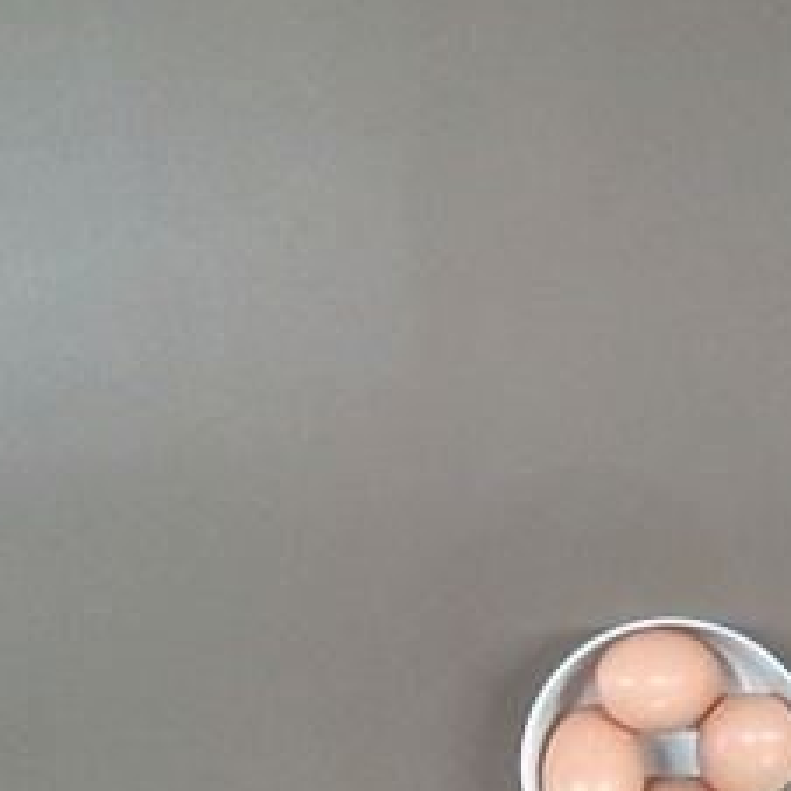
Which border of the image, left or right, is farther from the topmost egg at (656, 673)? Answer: left
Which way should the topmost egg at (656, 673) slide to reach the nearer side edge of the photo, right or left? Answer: right
